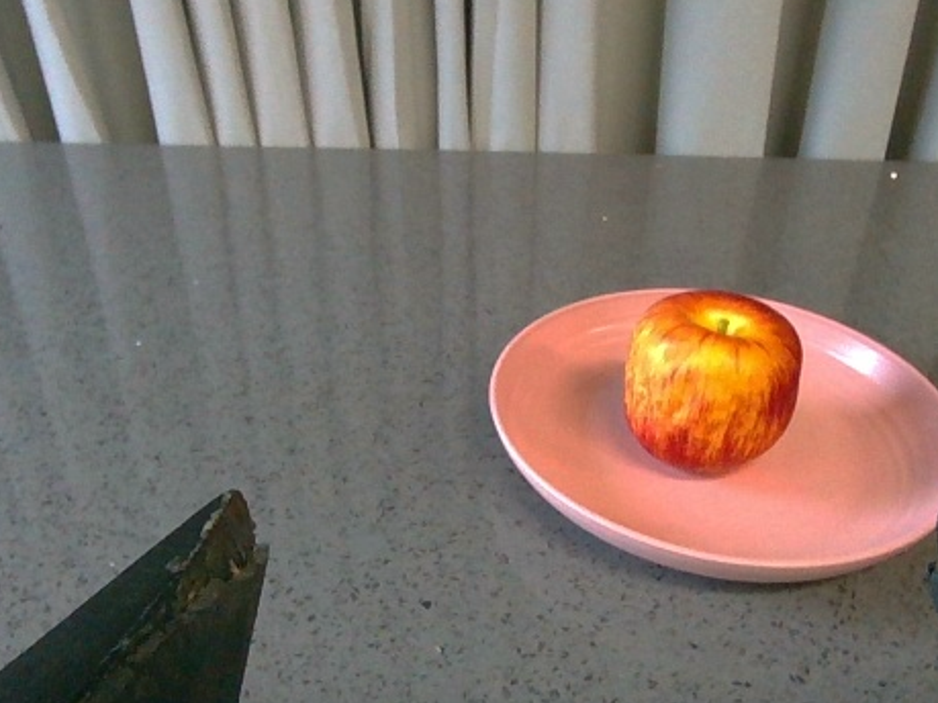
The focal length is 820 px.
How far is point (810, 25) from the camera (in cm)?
69.5
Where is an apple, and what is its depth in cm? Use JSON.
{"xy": [716, 358], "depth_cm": 30.0}
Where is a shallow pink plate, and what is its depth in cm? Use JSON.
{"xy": [851, 487], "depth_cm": 33.0}
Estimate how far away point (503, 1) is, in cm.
65.6
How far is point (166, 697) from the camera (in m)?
0.077
